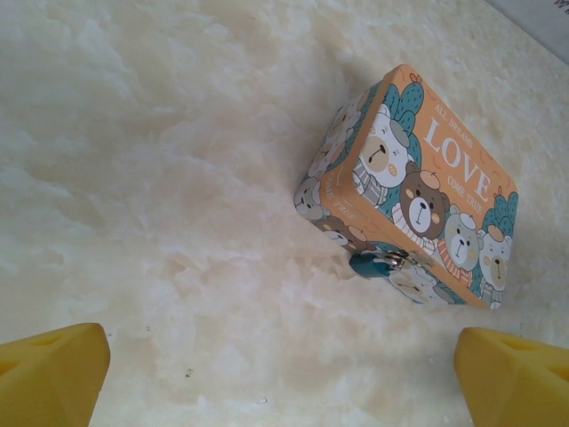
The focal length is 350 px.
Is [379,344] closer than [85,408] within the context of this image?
No

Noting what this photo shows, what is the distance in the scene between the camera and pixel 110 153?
0.22 meters

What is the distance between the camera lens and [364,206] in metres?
0.23

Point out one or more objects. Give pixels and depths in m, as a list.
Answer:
- closed tin (418, 191): 0.248 m
- teal padlock (375, 262): 0.280 m

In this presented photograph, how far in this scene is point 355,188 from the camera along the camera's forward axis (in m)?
0.22

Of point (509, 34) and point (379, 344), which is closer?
point (379, 344)

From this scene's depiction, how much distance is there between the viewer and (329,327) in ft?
0.91

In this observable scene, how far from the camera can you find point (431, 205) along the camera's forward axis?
0.831 feet

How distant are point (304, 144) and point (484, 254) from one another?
0.17 meters

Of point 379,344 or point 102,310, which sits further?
point 379,344

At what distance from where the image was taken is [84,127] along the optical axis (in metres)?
0.21

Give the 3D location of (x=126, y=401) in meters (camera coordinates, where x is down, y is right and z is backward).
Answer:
(0.106, -0.087, -0.199)

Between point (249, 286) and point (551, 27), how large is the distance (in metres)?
0.74

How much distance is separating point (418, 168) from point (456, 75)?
0.892ft

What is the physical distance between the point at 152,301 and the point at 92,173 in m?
0.09

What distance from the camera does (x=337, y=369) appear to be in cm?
27.4

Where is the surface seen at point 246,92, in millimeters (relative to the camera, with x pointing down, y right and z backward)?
(-99, -25, -279)

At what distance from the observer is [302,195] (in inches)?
10.73
